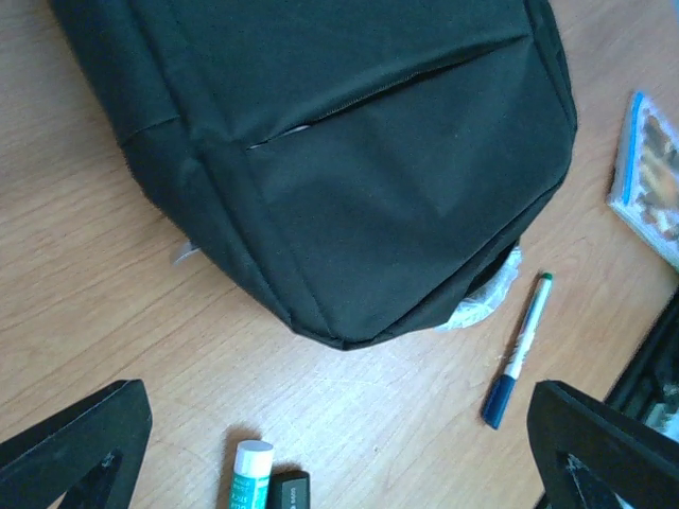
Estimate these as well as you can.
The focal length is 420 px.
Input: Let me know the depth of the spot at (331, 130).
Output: Approximately 20.3 cm.
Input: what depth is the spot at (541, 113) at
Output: Approximately 29.6 cm.
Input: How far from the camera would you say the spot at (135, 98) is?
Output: Approximately 15.8 cm.
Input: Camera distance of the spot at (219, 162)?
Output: Approximately 17.4 cm.
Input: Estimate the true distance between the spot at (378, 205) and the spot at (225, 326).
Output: Approximately 10.6 cm.
